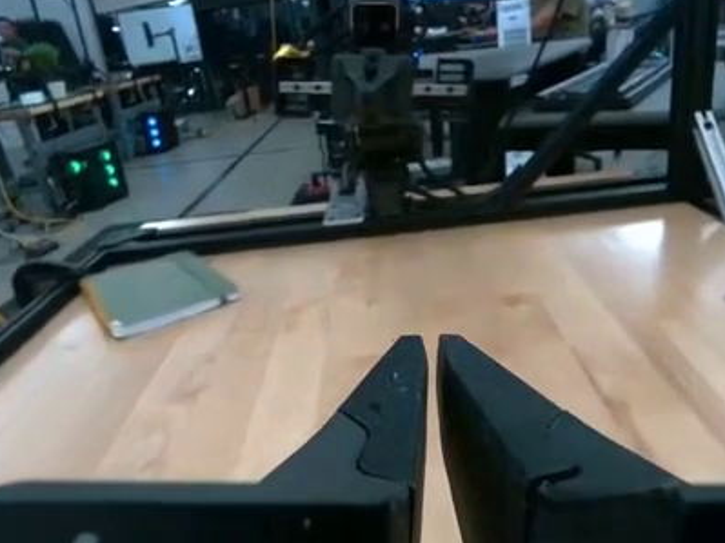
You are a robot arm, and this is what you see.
estimated depth of pixel <364, 75>	1.7 feet.
closer: pixel <111, 338> or pixel <59, 142>	Pixel <111, 338>.
pixel <153, 57> camera depth	17.8 feet.
pixel <498, 126> depth value	3.3 feet.
pixel <22, 207> depth from viewpoint	14.5 feet.
range to pixel <251, 187>	14.4 feet.
3D dist pixel <251, 187> to pixel <59, 142>	5.2 feet.
